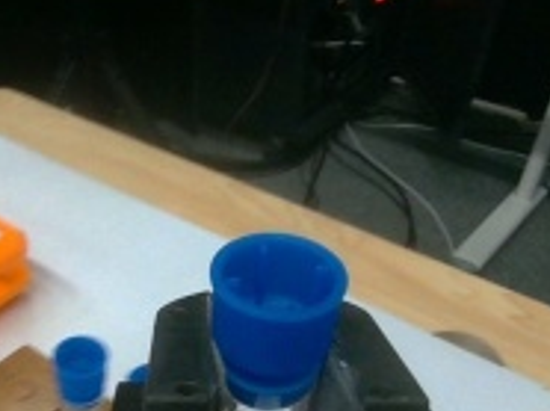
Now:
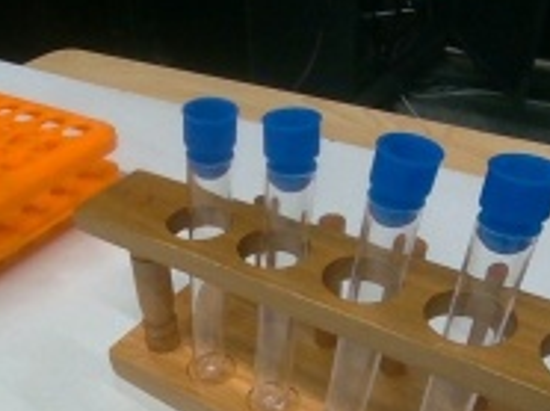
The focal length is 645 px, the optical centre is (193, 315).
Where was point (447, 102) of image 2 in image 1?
[389, 133]
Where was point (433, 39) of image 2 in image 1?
[379, 73]
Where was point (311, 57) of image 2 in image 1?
[259, 82]
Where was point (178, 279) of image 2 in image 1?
hidden
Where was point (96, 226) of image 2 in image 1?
out of view
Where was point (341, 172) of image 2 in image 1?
hidden
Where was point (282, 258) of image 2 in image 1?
out of view
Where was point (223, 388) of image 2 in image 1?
out of view
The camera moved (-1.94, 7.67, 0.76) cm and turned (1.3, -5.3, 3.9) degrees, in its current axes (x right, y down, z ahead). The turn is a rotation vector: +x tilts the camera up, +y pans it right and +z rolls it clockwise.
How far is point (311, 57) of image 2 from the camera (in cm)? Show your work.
Same point in image 1: (259, 82)
Lens distortion: small
Without the rotation = (259, 82) rotated by (-1.3, 5.3, -3.9) degrees = (304, 90)
Shift in y = 90 − 57 = 33 px
Pixels from centre = 90 − 315 = -225 px
Depth = (focal length × move down − pixels from centre × move ahead) ÷ shift = (645 × 7.67 − (-225) × 0.76) ÷ 33 = (4947.15 − (-171)) ÷ 33 = 5118.15 ÷ 33 = 155.1 cm
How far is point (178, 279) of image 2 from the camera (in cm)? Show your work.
Same point in image 1: hidden, so can't triangulate
Estimated depth ≈ 33.1 cm
